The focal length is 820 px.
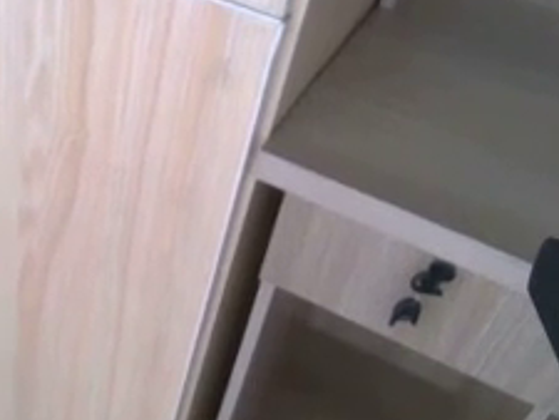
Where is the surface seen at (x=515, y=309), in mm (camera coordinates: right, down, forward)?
(175, 79, 657)

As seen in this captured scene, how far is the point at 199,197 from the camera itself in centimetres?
68.9

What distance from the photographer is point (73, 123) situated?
27.24 inches

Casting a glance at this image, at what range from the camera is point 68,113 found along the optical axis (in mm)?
688

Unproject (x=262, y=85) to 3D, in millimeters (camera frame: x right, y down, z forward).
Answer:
(-16, -89, 620)

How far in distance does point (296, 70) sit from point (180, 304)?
0.809 ft

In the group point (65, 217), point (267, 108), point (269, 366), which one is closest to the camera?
point (267, 108)

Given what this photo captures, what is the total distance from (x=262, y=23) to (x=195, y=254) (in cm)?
22.0

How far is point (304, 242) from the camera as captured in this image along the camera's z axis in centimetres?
69.1

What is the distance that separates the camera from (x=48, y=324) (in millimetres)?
843

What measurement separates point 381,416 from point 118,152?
0.625 metres

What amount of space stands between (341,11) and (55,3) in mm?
236

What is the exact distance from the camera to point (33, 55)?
669mm

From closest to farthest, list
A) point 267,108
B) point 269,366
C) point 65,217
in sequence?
point 267,108
point 65,217
point 269,366

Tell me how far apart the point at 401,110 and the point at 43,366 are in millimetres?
472

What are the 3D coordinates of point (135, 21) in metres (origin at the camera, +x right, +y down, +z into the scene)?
(-0.110, -0.140, 0.624)

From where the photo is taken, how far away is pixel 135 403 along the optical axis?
0.865 meters

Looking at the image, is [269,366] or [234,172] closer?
[234,172]

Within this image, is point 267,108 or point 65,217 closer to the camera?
point 267,108

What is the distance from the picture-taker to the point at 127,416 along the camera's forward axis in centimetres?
88.0

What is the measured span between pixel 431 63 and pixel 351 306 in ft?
0.812

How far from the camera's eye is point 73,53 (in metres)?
0.655

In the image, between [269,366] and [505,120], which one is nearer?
[505,120]
